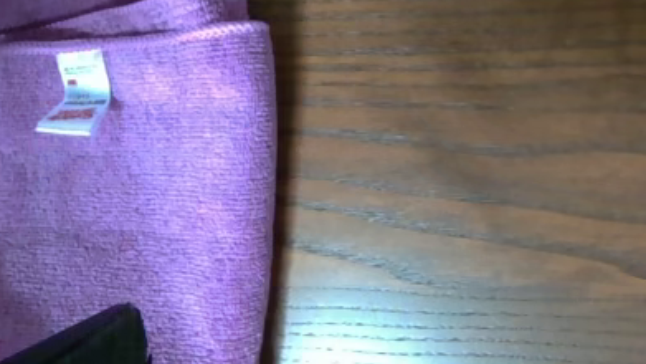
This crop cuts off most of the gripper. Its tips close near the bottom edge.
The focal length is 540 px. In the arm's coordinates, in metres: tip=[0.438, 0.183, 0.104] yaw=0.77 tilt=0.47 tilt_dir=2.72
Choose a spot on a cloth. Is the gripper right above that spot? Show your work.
Cloth: pixel (47, 227)
Going straight down, the gripper lands at: (459, 252)
Gap right in the image ≈ -0.161 m
Gap up in the image ≈ 0.007 m
Image right, in the arm's axes = (cos(yaw), sin(yaw)) = (cos(0.77), sin(0.77)) = (0.718, 0.696)
Image up, in the arm's axes = (-sin(yaw), cos(yaw)) = (-0.696, 0.718)
Move = gap right × image right + gap up × image up = -0.161 × (0.718, 0.696) + 0.007 × (-0.696, 0.718) = (-0.120, -0.107) m
New position = tip + move = (0.438, 0.183) + (-0.120, -0.107) = (0.318, 0.076) m
Length of the move = √((-0.120)² + (-0.107)²) = 0.161 m
Lined up (within 0.02 m)? 0.161 ≥ 0.02, so no
